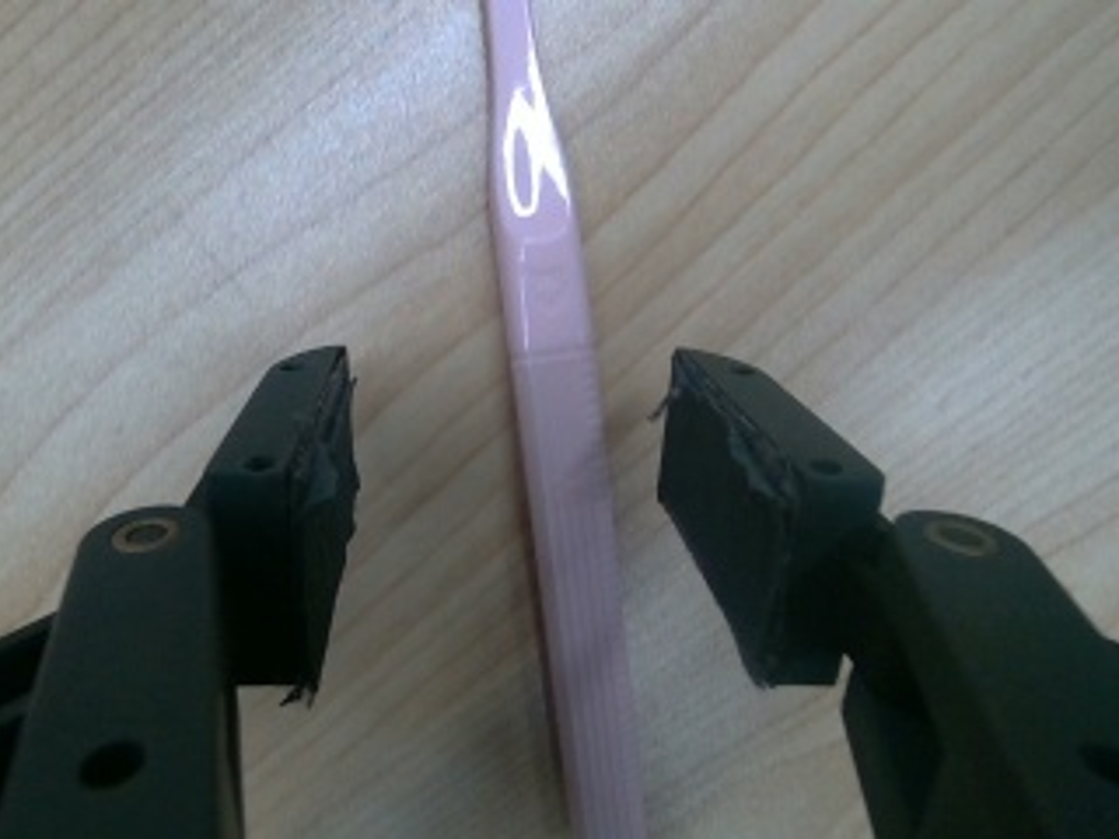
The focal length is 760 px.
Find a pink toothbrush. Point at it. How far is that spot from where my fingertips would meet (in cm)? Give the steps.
Where the fingertips would meet: at (529, 433), depth ≈ 11.2 cm
Pink toothbrush: at (536, 235), depth ≈ 11.3 cm
Ahead = object depth - fingertip depth = 11.3 - 11.2 = 0.1 cm
Right of the fingertips ≈ 0.1 cm
Down from the fingertips ≈ -2.9 cm
Distance = √(ahead² + right² + down²) = √(0.1² + 0.1² + (-2.9)²) = 2.9 cm
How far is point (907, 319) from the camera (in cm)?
12.4
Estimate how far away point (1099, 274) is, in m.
0.12
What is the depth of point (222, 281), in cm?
11.5
